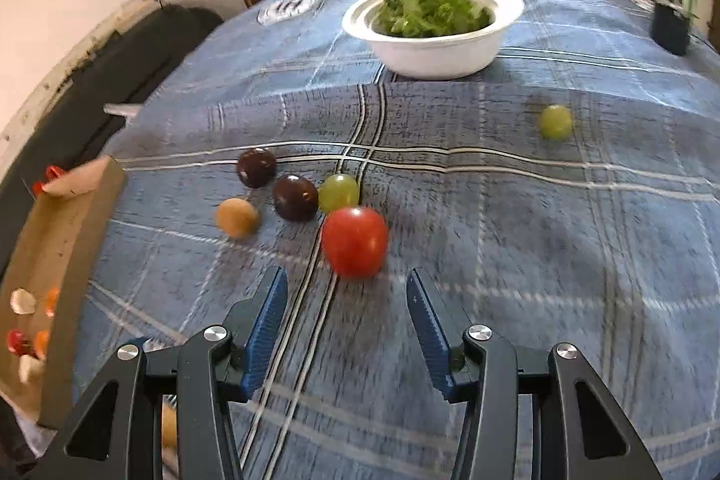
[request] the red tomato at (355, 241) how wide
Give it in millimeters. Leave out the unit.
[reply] 31
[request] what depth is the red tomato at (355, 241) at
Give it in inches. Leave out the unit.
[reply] 5.4
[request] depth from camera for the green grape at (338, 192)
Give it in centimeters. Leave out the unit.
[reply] 16.7
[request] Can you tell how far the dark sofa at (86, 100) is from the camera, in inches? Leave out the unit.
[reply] 32.5
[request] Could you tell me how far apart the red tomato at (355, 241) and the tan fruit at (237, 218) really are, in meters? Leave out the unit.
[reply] 0.082
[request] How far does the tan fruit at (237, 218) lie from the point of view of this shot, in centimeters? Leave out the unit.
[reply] 18.1
